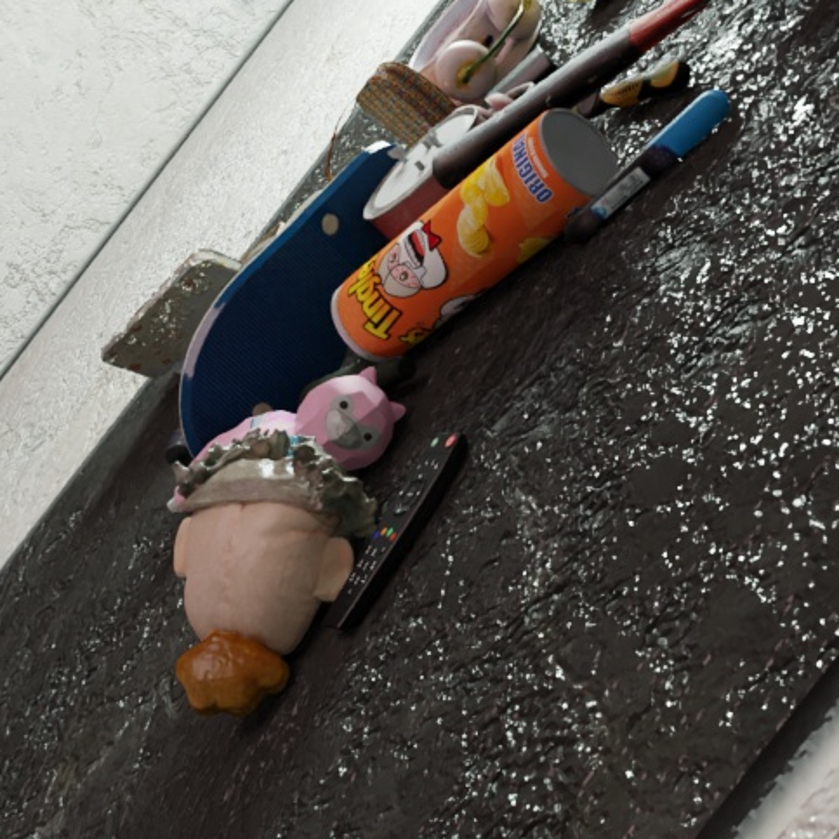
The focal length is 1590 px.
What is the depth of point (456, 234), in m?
0.96
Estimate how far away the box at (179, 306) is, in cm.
158.0
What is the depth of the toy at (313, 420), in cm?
101.2
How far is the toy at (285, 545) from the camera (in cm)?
90.6
